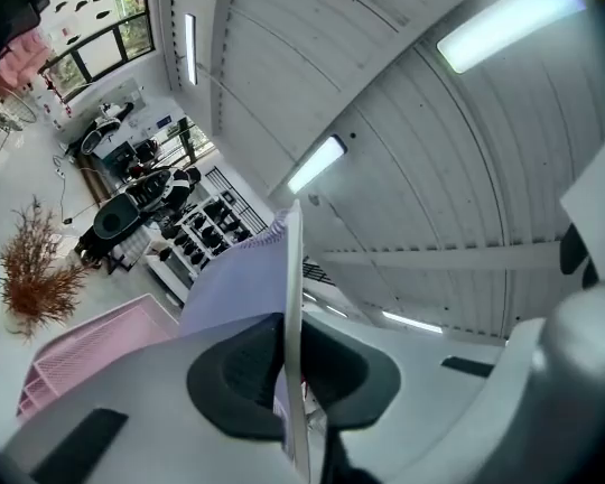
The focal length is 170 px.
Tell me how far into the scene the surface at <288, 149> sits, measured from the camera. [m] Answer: 2.283 m.
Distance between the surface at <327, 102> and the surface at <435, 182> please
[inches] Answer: 50.1 in.
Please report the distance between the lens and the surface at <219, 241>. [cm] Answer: 269.8 cm.
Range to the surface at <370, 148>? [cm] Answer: 150.7 cm.
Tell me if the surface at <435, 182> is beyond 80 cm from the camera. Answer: Yes.
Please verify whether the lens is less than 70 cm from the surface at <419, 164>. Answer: No.
